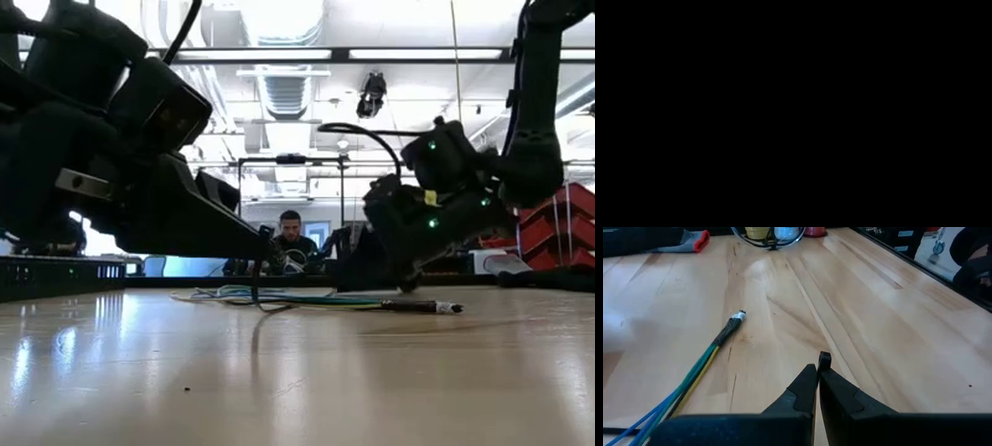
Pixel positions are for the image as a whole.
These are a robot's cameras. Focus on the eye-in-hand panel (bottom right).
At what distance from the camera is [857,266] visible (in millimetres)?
324

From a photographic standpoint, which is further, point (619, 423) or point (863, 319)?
point (863, 319)

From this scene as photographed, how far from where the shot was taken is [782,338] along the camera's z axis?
195 mm

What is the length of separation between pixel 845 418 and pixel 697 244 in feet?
1.369

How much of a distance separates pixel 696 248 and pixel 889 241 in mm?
486

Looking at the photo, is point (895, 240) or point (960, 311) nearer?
point (960, 311)

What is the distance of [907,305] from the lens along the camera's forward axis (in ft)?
0.784

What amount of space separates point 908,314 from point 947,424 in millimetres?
218

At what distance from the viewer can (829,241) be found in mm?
419

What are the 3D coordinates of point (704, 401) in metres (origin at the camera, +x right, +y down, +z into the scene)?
(-0.071, 0.047, 0.146)

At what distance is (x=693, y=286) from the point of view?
27.2 centimetres

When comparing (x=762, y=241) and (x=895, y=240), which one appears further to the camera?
(x=895, y=240)

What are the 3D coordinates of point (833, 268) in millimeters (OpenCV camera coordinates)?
(55, -114, 318)

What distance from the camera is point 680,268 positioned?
12.44 inches

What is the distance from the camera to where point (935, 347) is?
187 millimetres

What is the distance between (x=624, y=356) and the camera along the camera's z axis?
0.178 metres

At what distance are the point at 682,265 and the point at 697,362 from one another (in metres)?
0.233
